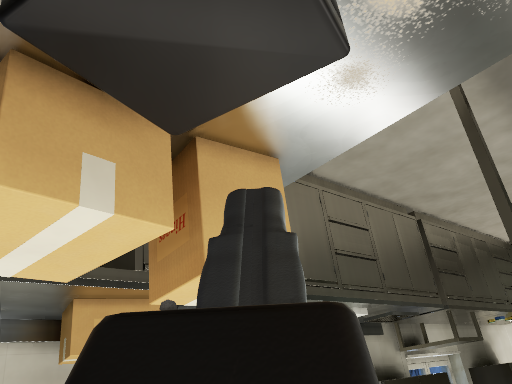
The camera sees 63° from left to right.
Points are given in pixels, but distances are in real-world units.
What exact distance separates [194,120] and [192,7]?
0.183 meters

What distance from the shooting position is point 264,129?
2.584 ft

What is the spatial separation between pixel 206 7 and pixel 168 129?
0.208m

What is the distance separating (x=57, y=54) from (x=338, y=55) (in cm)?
30.8

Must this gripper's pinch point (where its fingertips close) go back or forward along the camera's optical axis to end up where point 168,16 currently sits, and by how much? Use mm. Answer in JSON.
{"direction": "forward", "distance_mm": 245}

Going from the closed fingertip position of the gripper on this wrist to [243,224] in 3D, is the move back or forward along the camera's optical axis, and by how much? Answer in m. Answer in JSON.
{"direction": "back", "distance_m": 0.032}

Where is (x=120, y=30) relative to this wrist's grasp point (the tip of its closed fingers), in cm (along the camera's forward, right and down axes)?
(25.3, -13.5, -16.8)

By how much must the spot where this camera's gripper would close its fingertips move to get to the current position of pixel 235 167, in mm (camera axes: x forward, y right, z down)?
(634, -39, -53)

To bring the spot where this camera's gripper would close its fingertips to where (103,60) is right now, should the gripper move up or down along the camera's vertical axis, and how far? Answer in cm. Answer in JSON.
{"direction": "up", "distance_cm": 14.8}

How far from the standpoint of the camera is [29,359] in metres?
1.898

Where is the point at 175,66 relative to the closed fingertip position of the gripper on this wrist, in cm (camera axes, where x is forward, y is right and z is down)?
(30.6, -9.1, -14.8)

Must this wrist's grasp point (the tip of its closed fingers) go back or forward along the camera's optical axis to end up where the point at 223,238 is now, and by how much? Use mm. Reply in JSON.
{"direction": "back", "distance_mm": 40}

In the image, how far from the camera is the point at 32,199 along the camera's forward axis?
50.5cm

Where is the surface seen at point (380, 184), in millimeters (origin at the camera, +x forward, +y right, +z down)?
(3260, 964, -58)

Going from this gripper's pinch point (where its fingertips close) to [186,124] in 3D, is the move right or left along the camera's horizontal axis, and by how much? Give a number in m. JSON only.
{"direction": "left", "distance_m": 0.095}

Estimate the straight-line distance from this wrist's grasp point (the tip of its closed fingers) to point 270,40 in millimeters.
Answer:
336

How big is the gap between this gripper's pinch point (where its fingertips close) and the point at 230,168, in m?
0.628

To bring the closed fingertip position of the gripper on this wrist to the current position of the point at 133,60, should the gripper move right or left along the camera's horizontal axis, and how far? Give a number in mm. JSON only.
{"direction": "left", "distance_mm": 133}

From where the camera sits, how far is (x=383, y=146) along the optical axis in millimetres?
2732

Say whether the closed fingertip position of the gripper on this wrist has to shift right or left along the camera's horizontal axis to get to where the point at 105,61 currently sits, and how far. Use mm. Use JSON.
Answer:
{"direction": "left", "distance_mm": 163}
